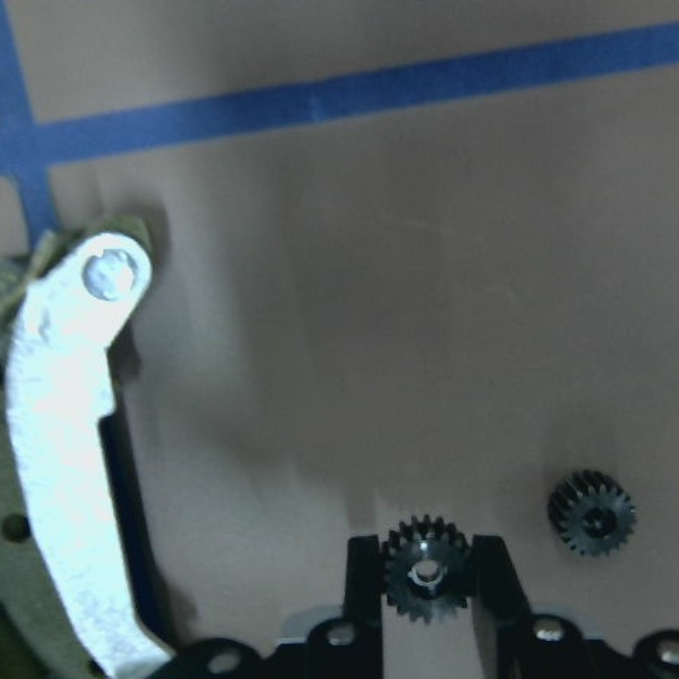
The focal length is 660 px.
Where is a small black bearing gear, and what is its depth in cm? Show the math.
Position in the image: (592, 512)
Edges: (563, 482), (620, 545)
Size in pixels = sqrt((620 - 563)^2 + (545 - 482)^2) = 85 px
Real size: about 2.6 cm
Distance from the camera = focal length * real size / size in pixels = 660 * 2.6 / 85 = 20.2 cm
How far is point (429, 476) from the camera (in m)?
0.19
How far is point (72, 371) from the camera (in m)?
0.16
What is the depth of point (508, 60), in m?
0.17
